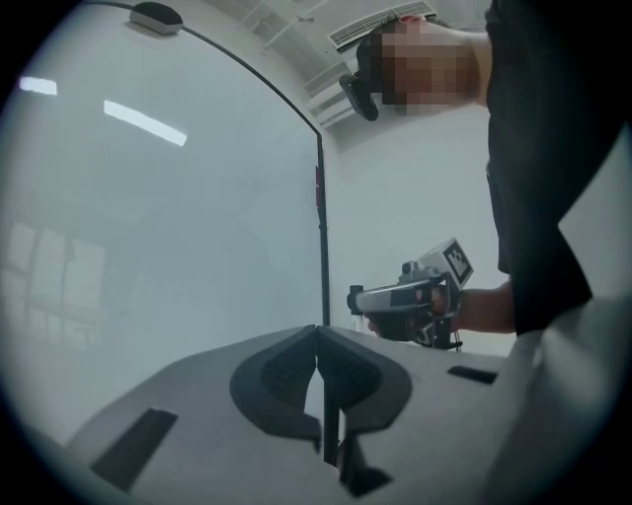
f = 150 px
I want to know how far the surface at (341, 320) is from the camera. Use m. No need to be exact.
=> 0.85 m
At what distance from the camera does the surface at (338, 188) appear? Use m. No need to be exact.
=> 1.13 m
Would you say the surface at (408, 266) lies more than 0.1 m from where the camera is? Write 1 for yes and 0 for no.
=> 1
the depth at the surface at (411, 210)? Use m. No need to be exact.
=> 0.86 m
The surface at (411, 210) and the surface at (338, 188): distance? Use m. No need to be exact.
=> 0.57 m
